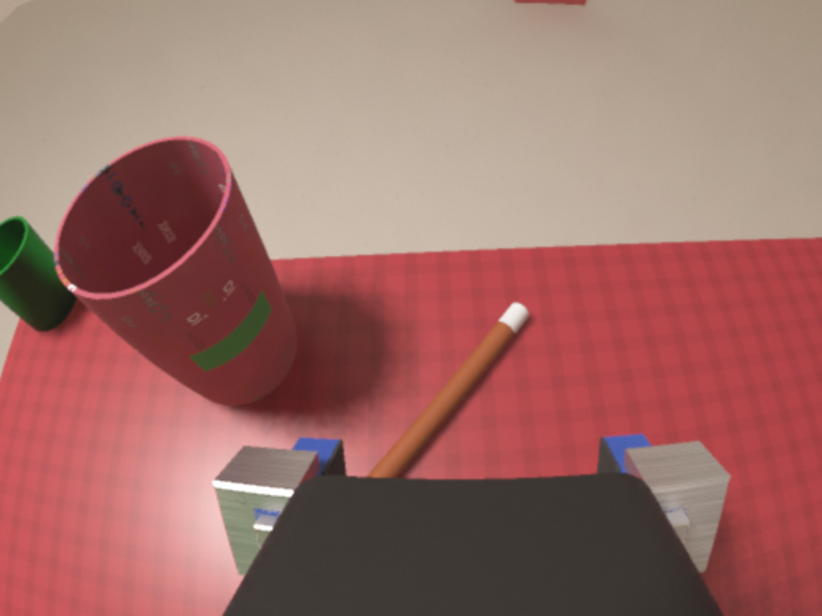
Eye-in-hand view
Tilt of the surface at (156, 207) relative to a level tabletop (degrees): 89 deg
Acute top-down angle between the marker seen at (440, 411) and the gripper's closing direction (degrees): 53 deg
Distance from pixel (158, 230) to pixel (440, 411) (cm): 16cm
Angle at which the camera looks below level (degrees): 59 deg
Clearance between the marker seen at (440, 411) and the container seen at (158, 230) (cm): 7cm
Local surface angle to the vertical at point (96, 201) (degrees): 0 deg
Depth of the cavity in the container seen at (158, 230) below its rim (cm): 11cm
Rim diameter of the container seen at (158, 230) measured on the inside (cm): 8cm
